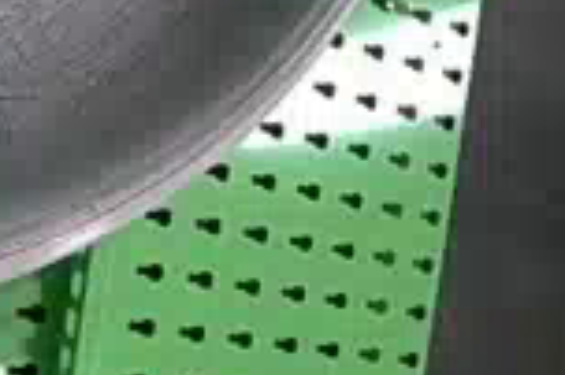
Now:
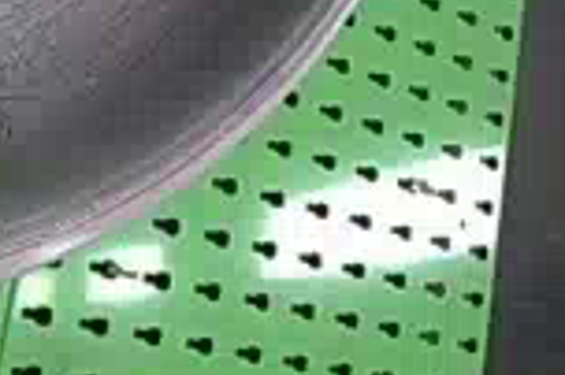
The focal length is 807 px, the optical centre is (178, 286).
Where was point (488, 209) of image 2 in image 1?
[457, 78]
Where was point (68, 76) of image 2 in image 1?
moved
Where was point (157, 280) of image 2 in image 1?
hidden
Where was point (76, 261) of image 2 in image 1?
hidden
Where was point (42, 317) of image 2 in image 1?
out of view
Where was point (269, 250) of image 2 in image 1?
hidden
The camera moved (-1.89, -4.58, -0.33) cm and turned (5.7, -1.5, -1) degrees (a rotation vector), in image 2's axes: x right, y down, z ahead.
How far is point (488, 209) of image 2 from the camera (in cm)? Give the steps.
Same point in image 1: (457, 78)
Lens distortion: small
With the camera's turn undone = (457, 78) rotated by (-5.7, 1.5, 1) degrees = (478, 165)
Shift in y = 165 − 209 = -44 px
Pixels from centre = 165 − 286 = -121 px
Depth = (focal length × move down − pixels from centre × move ahead) ÷ shift = (807 × (-4.58) − (-121) × (-0.33)) ÷ (-44) = (-3696.06 − 39.93) ÷ (-44) = -3735.99 ÷ (-44) = 84.9 cm
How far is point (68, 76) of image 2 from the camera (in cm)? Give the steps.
Same point in image 1: it moved, so can't triangulate
Depth by eye ≈ 15.0 cm
